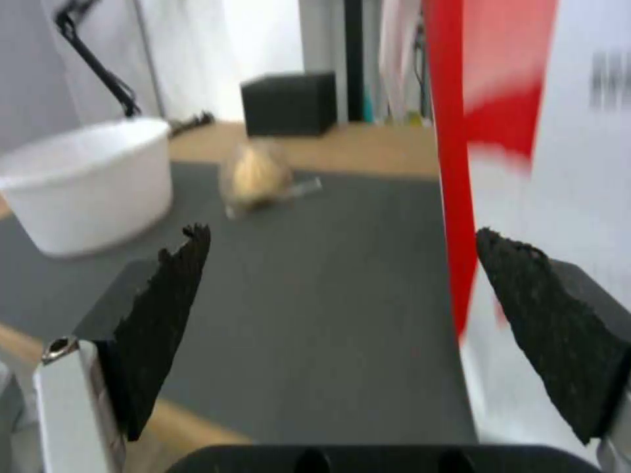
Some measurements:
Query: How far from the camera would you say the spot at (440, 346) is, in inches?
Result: Approximately 11.2in
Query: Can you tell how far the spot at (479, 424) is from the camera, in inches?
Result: Approximately 8.4in
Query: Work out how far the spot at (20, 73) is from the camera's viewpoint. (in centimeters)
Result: Approximately 97.8cm
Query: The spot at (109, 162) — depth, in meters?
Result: Approximately 0.402m
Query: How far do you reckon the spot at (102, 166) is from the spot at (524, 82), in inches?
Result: Approximately 17.4in
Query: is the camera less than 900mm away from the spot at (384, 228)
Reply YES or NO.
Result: YES
